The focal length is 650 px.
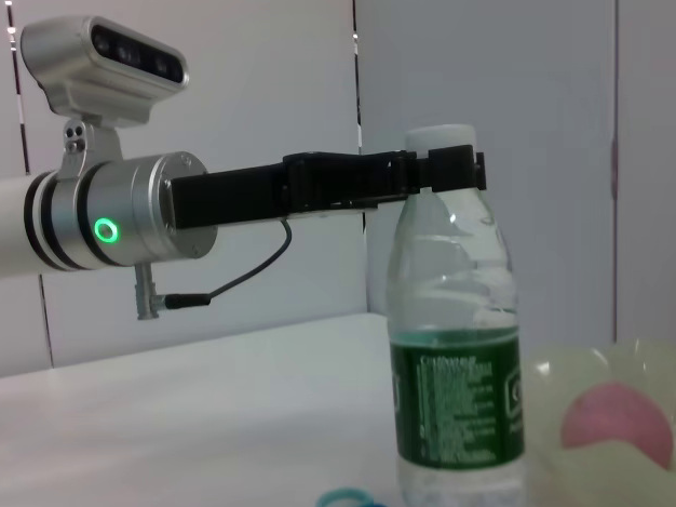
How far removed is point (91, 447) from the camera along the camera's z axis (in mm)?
501

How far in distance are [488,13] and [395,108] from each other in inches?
7.19

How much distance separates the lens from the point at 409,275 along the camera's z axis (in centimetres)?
29.8

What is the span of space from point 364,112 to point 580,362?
47.6 centimetres

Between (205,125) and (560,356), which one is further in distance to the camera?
(205,125)

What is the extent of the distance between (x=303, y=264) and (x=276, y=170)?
550 mm

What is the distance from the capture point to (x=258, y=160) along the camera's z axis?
0.807 metres

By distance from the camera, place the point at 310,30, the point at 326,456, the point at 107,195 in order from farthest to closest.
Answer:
the point at 310,30, the point at 326,456, the point at 107,195

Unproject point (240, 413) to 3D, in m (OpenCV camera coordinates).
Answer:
(-0.081, 0.133, 0.548)

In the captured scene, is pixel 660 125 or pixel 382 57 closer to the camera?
pixel 660 125

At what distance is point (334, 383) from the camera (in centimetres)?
60.8

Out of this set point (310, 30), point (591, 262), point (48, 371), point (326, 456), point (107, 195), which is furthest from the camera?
point (310, 30)

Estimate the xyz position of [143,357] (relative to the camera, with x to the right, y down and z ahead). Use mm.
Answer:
(-217, 116, 737)

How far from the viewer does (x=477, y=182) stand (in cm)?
30.2

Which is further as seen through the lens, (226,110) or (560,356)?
(226,110)

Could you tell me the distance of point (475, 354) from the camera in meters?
0.282

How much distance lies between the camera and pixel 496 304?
0.285m

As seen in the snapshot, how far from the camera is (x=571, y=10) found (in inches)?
21.66

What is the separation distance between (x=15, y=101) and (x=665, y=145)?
61.4 cm

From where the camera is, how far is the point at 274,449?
18.59 inches

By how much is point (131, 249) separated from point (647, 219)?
39.1 cm

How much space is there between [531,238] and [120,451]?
0.403 m

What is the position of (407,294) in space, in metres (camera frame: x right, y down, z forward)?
(0.032, 0.019, 0.298)
